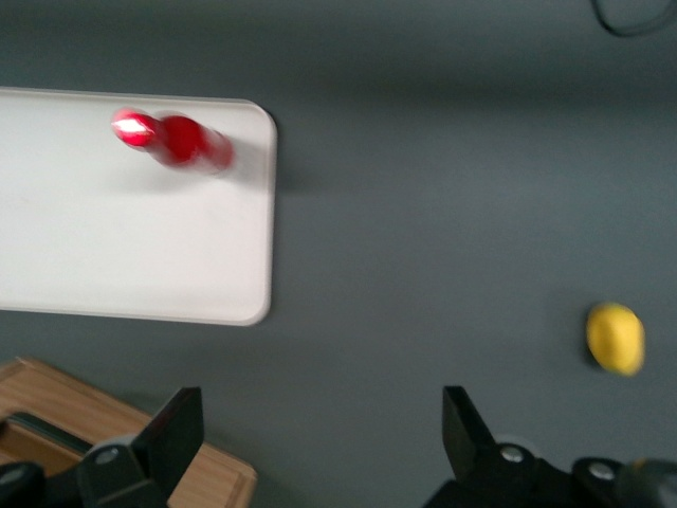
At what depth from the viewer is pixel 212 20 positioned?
0.478 meters

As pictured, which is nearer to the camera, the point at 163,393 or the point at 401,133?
the point at 401,133

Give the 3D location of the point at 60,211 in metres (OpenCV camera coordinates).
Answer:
(-0.351, -0.054, 0.502)

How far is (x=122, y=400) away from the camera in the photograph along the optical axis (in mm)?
526

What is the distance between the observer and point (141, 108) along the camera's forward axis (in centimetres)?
48.9

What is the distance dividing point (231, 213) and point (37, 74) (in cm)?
28.2

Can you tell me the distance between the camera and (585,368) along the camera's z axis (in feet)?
1.722

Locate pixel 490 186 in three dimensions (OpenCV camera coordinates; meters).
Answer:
(0.181, -0.083, 0.500)

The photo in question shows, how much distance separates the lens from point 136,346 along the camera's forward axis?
1.709ft

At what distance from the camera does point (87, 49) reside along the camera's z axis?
48.1 cm

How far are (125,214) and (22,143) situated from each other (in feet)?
0.487

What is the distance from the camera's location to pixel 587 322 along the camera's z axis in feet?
1.695

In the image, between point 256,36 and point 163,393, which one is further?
point 163,393

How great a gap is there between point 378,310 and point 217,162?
0.854 ft

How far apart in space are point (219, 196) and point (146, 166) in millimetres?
96

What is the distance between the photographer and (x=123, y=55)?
48.2cm

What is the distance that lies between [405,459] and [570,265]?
1.085 ft

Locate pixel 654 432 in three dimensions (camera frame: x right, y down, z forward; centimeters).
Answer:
(41.2, 23.5, 53.5)

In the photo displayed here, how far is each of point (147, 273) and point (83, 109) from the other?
212 mm

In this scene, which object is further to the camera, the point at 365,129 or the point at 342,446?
the point at 342,446

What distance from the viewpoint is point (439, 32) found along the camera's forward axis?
0.480 meters
